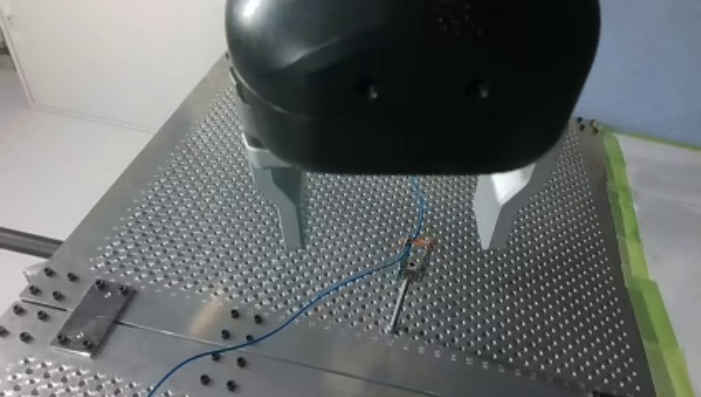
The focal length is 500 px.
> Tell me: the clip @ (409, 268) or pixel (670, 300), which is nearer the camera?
The clip @ (409, 268)
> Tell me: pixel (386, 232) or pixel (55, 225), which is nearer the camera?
Pixel (386, 232)
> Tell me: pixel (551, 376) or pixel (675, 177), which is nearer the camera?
Pixel (551, 376)
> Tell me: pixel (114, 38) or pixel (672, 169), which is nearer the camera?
Pixel (672, 169)
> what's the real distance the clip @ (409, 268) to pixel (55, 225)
1397 mm
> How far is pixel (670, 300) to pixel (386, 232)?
428 mm
